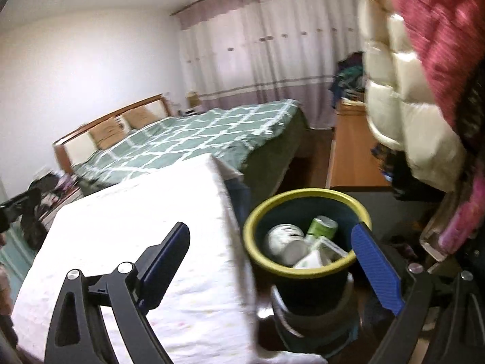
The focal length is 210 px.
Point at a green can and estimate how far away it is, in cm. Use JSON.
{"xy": [321, 226], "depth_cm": 42.3}
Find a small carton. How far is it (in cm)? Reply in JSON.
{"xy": [320, 251], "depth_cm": 37.5}
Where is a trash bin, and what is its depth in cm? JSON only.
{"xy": [299, 274], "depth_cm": 27.3}
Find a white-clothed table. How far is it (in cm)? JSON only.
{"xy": [136, 217], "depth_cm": 39.1}
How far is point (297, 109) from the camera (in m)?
2.093
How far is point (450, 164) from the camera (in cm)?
21.6
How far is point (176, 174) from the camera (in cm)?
53.1
